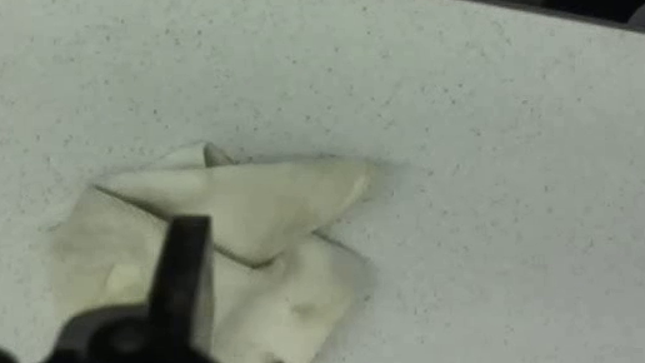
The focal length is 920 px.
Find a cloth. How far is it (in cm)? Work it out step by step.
Pixel: (288, 278)
Edges: (53, 246), (364, 275)
Size in pixels = √((364 − 53)² + (275 − 246)²) = 312 px
Real size ≈ 16.7 cm
Depth = focal length × real size ÷ size in pixels = 920 × 16.7 ÷ 312 = 49.2 cm
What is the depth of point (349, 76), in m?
0.47
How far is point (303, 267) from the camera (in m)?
0.48
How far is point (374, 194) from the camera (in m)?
0.50
